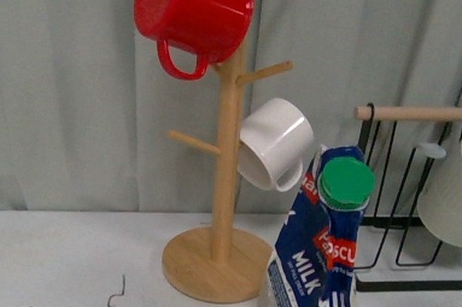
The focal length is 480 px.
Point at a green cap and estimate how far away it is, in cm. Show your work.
Pixel: (346, 181)
Edge pixels: (322, 172), (369, 195)
Span in pixels = √((369 − 322)² + (195 − 172)²) = 52 px
Actual span ≈ 3.0 cm
Distance = focal length × actual span / span in pixels = 480 × 3.0 / 52 = 27.7 cm
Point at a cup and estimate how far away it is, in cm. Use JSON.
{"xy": [194, 5], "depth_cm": 35.4}
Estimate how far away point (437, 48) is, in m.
0.49
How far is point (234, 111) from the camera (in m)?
0.44
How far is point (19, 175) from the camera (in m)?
0.59
